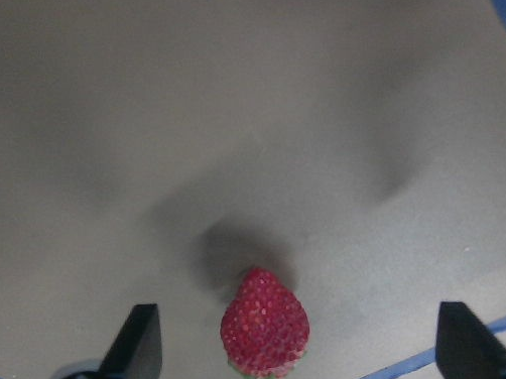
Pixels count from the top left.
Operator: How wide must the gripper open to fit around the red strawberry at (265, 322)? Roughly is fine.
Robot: 3 cm.
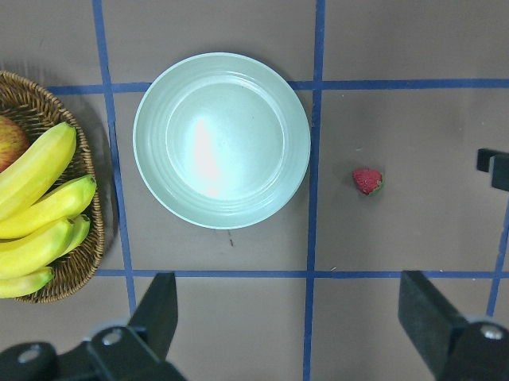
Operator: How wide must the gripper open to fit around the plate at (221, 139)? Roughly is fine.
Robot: 20 cm.
